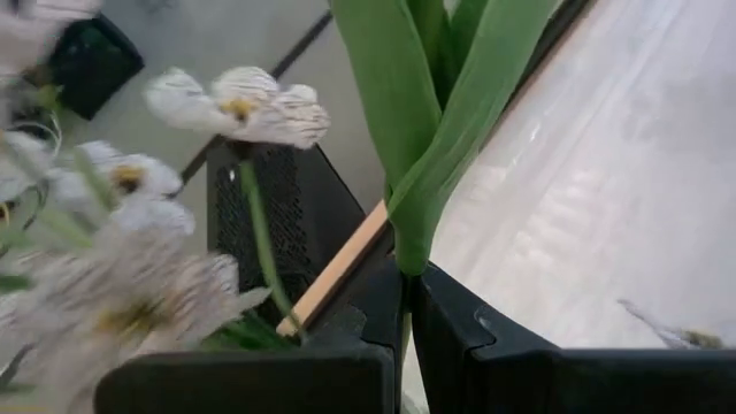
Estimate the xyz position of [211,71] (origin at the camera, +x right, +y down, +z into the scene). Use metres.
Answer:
(-0.827, -0.712, 1.904)

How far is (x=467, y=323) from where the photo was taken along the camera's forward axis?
6.6 centimetres

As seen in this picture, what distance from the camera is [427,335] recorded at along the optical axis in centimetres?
8.1

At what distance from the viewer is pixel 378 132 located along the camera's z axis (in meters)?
0.085

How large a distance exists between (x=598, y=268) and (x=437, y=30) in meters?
0.296

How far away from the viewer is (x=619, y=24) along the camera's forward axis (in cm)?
39.4

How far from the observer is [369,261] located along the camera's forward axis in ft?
1.141

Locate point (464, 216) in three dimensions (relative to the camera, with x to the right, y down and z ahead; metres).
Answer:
(0.088, 0.006, 0.354)

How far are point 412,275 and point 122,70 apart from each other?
2.503 m

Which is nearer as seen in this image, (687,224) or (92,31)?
(687,224)

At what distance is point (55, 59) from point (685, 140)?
96.14 inches

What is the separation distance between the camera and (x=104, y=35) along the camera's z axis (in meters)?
1.900

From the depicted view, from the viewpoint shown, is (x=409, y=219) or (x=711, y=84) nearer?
(x=409, y=219)

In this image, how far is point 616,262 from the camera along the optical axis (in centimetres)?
30.4

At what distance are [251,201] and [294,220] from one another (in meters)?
0.117

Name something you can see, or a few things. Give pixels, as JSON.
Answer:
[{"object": "white flowers", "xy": [236, 104]}]

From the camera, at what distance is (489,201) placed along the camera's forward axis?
1.161 ft
